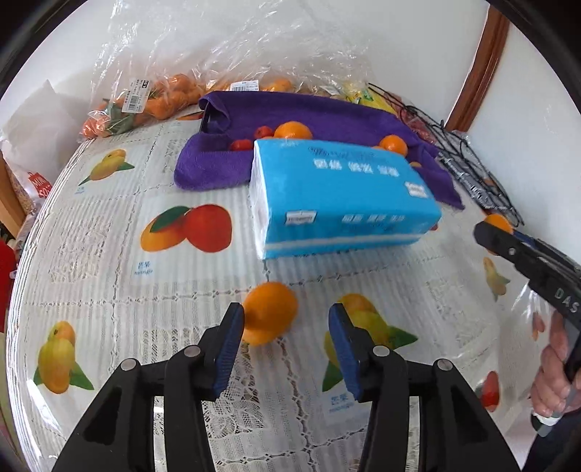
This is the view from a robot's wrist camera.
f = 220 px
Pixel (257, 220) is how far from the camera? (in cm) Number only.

16.8

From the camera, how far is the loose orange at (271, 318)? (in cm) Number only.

10.7

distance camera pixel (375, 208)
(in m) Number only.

0.144

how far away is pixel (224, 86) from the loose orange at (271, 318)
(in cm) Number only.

38.8

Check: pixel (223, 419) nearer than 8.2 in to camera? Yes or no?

Yes.

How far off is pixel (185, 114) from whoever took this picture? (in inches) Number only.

11.9

